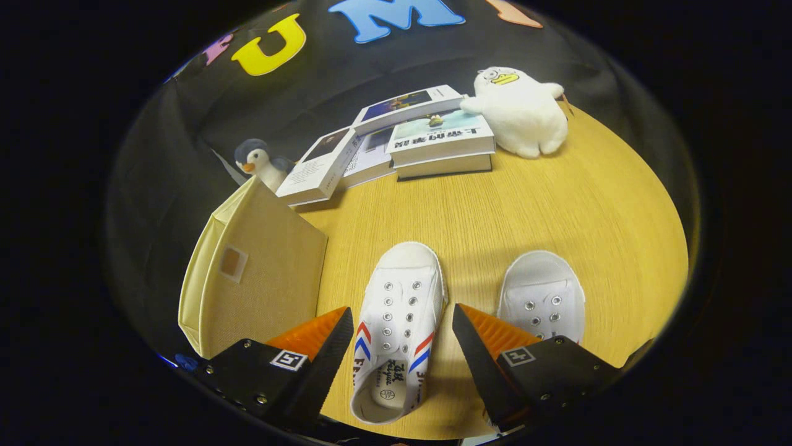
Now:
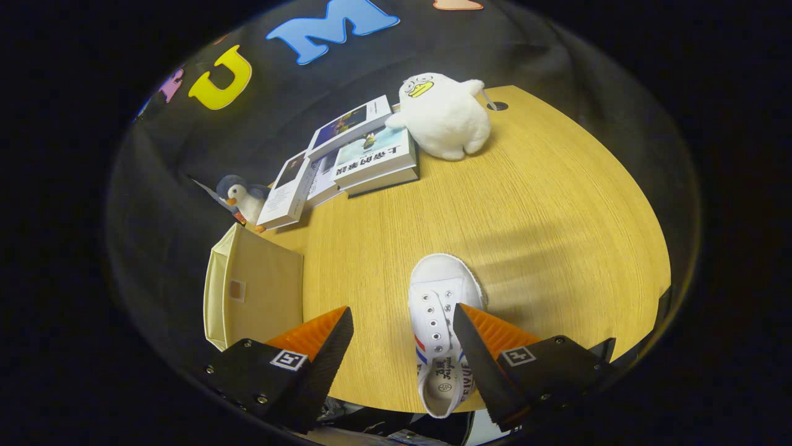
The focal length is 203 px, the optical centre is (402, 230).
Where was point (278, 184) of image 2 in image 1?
[308, 158]
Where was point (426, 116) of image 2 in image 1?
[511, 104]
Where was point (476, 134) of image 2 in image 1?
[557, 134]
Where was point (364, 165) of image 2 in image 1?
[435, 140]
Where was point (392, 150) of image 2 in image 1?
[471, 130]
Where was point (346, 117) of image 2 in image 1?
[403, 98]
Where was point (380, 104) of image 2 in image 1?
[444, 91]
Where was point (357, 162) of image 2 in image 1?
[425, 137]
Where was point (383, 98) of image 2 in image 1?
[446, 86]
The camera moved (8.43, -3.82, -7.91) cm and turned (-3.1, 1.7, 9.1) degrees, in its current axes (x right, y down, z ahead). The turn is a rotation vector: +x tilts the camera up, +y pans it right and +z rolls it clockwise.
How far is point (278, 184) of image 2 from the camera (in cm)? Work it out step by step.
Match in image 1: (308, 158)
Lens distortion: too large to triangulate
Depth ≈ 51.1 cm
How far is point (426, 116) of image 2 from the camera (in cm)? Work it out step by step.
Match in image 1: (511, 104)
Lens distortion: too large to triangulate
Depth ≈ 28.8 cm
